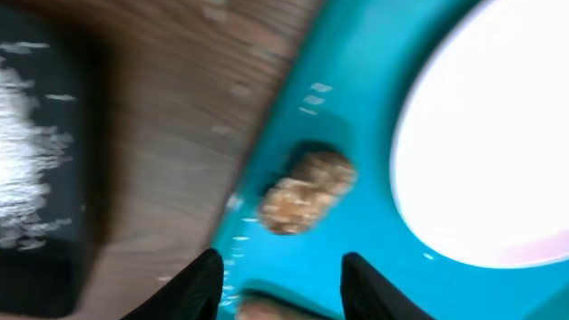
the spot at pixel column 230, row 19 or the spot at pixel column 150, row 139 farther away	the spot at pixel column 150, row 139
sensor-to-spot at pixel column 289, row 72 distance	16 cm
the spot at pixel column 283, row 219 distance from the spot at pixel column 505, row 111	15 cm
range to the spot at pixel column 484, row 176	19 cm
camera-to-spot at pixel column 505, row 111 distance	17 cm
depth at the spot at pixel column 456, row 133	18 cm
